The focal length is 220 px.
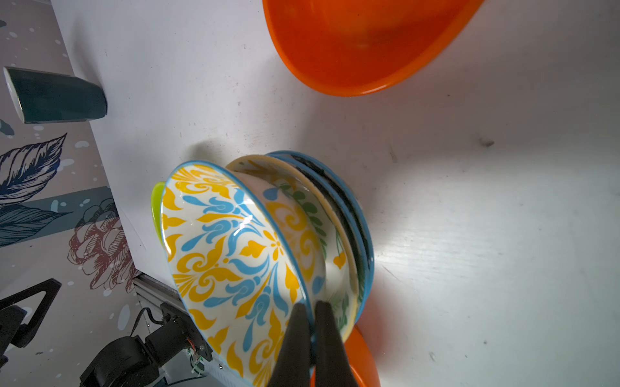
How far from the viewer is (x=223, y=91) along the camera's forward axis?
0.787ft

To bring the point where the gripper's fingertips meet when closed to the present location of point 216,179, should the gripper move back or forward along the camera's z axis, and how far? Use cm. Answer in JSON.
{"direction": "forward", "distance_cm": 3.1}

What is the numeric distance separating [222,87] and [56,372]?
0.797 m

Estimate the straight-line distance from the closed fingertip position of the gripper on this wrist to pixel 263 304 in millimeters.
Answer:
69

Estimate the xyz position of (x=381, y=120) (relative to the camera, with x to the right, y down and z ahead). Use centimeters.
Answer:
(5.1, -4.7, 15.5)

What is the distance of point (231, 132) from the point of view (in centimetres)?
24.7

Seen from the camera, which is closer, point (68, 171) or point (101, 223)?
point (68, 171)

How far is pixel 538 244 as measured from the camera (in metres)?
0.124

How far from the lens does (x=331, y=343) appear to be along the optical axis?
70 mm

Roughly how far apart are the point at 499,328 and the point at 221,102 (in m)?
0.307

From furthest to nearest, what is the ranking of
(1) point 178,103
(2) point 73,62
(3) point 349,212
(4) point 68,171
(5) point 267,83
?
(4) point 68,171, (2) point 73,62, (1) point 178,103, (5) point 267,83, (3) point 349,212

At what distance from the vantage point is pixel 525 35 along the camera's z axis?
108mm

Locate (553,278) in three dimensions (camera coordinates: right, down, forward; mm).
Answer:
(139, 46, 124)

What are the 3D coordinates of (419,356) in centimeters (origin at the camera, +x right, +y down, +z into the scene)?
(9.2, 13.0, 18.2)

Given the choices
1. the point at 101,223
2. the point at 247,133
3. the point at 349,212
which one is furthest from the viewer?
the point at 101,223

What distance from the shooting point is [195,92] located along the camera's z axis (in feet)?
0.878

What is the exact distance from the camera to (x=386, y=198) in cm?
16.6

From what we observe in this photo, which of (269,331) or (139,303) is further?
(139,303)

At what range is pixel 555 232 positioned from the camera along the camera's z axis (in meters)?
0.119

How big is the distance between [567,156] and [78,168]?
870mm

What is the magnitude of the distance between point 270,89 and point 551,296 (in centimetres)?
24.2

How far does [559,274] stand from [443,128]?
0.327ft

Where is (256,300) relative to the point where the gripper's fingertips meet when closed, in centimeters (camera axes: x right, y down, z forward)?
(-3.9, 2.1, 5.8)

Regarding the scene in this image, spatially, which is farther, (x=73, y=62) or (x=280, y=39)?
(x=73, y=62)

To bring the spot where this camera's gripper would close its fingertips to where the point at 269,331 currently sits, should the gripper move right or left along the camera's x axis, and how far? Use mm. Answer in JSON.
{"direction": "left", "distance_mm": 27}

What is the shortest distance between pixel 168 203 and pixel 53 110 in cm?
45.2

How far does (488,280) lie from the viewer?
14.2cm
